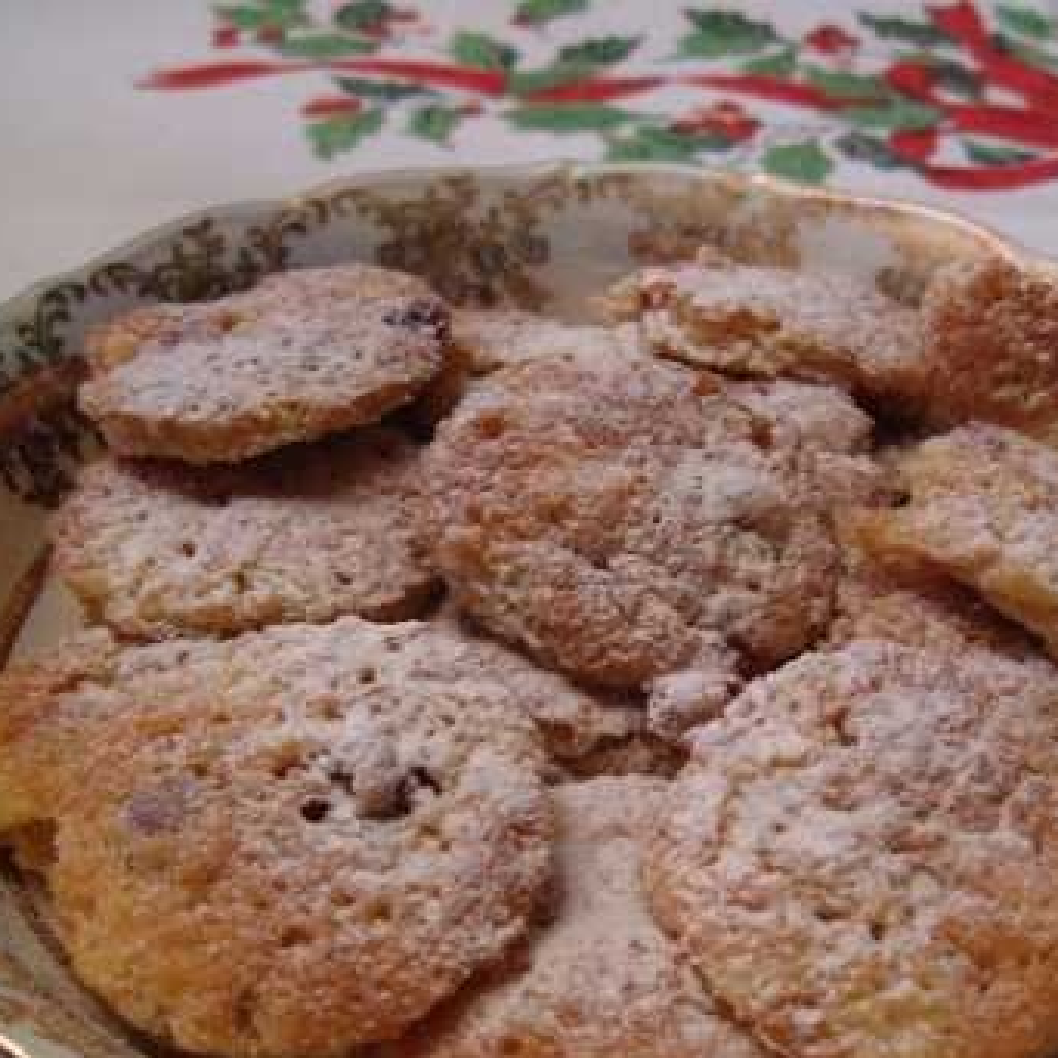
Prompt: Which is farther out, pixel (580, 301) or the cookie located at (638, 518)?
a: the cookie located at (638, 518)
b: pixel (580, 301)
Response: b

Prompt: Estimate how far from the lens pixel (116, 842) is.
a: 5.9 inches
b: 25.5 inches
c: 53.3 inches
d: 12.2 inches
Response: d

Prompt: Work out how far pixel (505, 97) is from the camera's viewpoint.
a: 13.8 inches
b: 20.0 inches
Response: b

